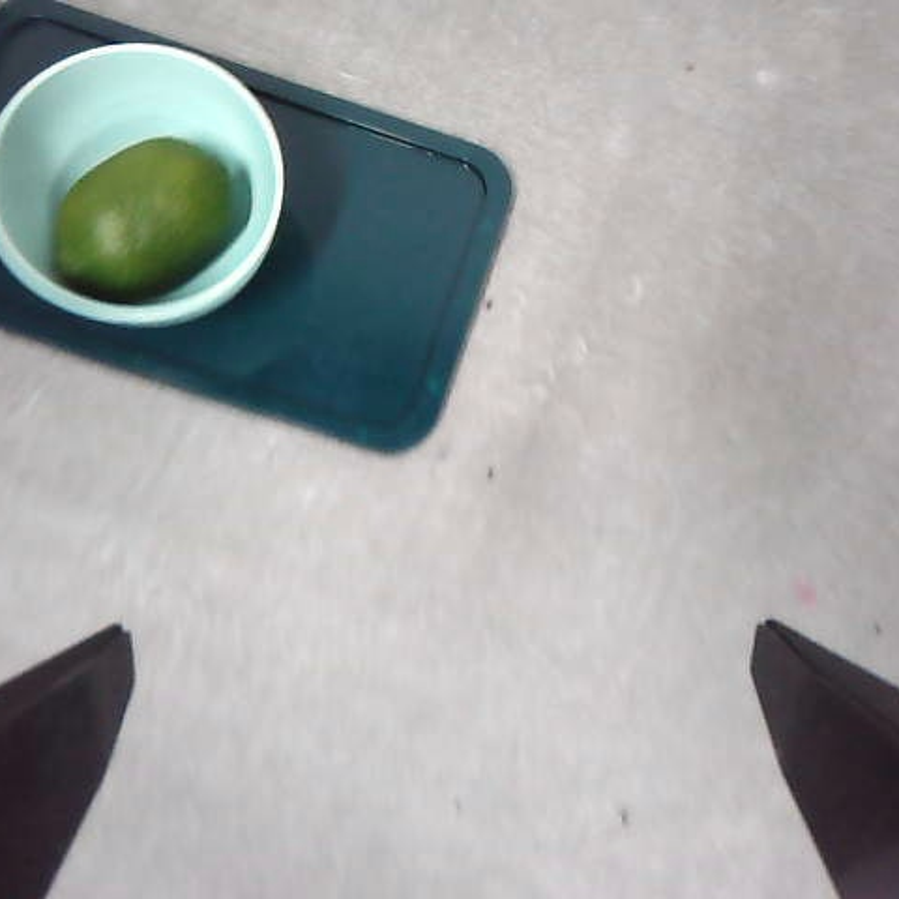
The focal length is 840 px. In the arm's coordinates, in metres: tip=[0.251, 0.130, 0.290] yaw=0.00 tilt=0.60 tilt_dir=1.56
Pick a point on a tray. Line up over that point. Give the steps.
Tray: pixel (371, 283)
Where the gripper would land: (435, 643)
Gap right in the image ≈ -0.033 m
Gap up in the image ≈ 0.169 m
Image right, in the arm's axes = (cos(yaw), sin(yaw)) = (cos(0.00), sin(0.00)) = (1.000, 0.000)
Image up, in the arm's axes = (-sin(yaw), cos(yaw)) = (0.000, 1.000)
Move = gap right * image right + gap up * image up = -0.033 * (1.000, 0.000) + 0.169 * (0.000, 1.000) = (-0.033, 0.169) m
Target = tip + move = (0.251, 0.130) + (-0.033, 0.169) = (0.218, 0.299) m
Distance to move = sqrt((-0.033)^2 + 0.169^2) = 0.172 m
Lined up to begin with (within 0.02 m)? 0.172 >= 0.02, so no
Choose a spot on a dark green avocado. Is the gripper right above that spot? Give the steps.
Dark green avocado: pixel (143, 214)
Where the gripper would land: (435, 643)
Gap right in the image ≈ -0.123 m
Gap up in the image ≈ 0.172 m
Image right, in the arm's axes = (cos(yaw), sin(yaw)) = (cos(0.00), sin(0.00)) = (1.000, 0.000)
Image up, in the arm's axes = (-sin(yaw), cos(yaw)) = (0.000, 1.000)
Move = gap right * image right + gap up * image up = -0.123 * (1.000, 0.000) + 0.172 * (0.000, 1.000) = (-0.123, 0.172) m
Target = tip + move = (0.251, 0.130) + (-0.123, 0.172) = (0.128, 0.302) m
Distance to move = sqrt((-0.123)^2 + 0.172^2) = 0.211 m
Lined up (within 0.02 m)? 0.211 >= 0.02, so no
